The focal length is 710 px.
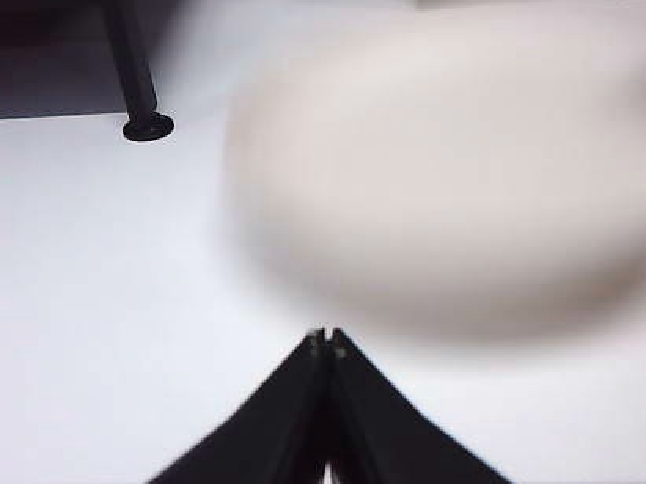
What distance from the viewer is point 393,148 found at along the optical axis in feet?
1.214

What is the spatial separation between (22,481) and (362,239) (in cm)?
15.8

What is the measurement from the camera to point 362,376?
10.9cm

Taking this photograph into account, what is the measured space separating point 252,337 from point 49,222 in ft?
0.430

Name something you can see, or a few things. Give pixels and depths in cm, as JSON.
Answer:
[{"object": "blurred white plate", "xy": [497, 186], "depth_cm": 33.7}]

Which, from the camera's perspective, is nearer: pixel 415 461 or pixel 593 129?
pixel 415 461

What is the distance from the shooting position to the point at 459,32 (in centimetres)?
48.7

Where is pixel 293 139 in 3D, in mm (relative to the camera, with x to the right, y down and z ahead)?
(-16, -56, 385)

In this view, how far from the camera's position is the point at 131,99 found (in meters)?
0.382

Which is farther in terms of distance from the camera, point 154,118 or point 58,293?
point 154,118

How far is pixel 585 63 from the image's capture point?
17.05 inches

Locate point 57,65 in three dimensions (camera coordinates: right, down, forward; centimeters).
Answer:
(-18.3, -12.2, 48.9)

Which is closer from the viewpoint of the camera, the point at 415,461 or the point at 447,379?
the point at 415,461

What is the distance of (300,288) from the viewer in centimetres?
29.0

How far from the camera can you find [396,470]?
0.083 m

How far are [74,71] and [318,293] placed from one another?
286 mm

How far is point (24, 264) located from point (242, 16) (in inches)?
11.83

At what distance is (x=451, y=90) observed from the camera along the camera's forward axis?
0.418m
